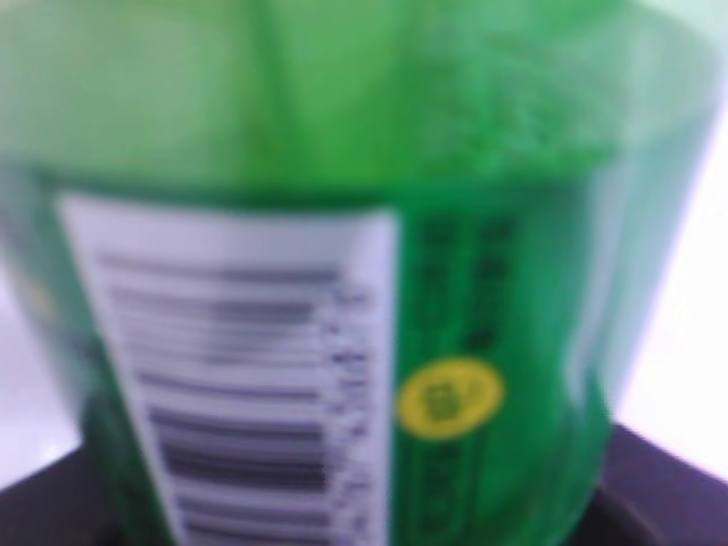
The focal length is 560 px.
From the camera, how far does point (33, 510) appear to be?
2.43 inches

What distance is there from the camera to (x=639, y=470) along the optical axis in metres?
0.069

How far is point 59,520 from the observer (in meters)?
0.059

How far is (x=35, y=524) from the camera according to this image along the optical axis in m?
0.059

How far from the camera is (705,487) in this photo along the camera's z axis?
0.208 ft

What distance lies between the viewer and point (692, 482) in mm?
65

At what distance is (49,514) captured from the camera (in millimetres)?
61

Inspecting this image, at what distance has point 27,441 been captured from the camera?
0.152 metres

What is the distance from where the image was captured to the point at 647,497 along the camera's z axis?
0.063 metres
